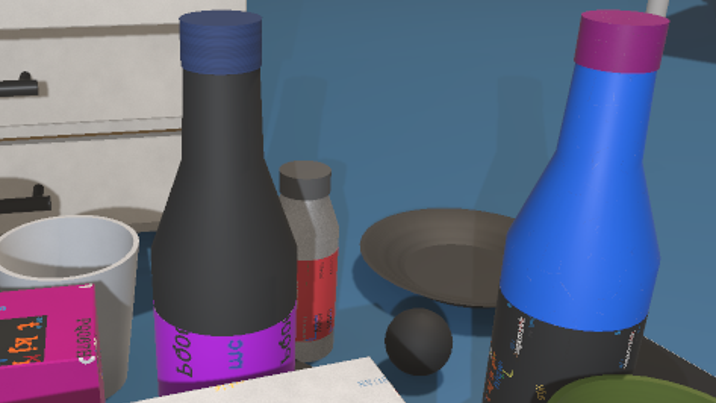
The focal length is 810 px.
Prompt: What distance is the plate seen at (441,253) from the camera at in metres? Number only.
Response: 0.631

Prompt: Which would the camera see as farther away: point (138,168) or the ball seen at (418,341)?
Response: point (138,168)

Prompt: Can you see whether point (465,232) or point (501,317) is farther from the camera?
Response: point (465,232)

Prompt: Of point (397,38) and the bottle seen at (575,250), which one is farther from the camera?
Response: point (397,38)

Prompt: What's the camera's distance to point (591,228) in metres? Number only.
Response: 0.320

